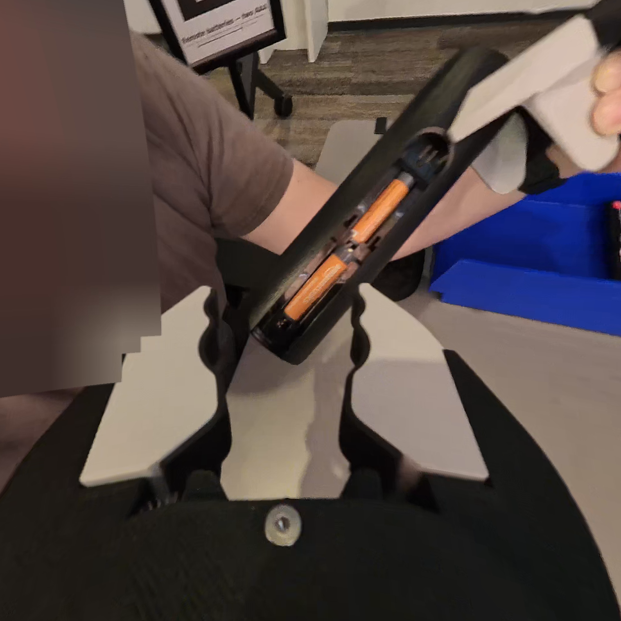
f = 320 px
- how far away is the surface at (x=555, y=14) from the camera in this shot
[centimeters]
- 199.3 centimeters or so.
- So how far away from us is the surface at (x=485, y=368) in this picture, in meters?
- 0.358 meters.
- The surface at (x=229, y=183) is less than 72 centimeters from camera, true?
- yes
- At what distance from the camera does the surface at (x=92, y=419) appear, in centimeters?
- Looks like 6.8 centimeters.
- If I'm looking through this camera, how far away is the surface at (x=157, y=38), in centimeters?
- Close to 233.5 centimeters.
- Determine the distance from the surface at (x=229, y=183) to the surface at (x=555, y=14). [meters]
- ~2.841 meters
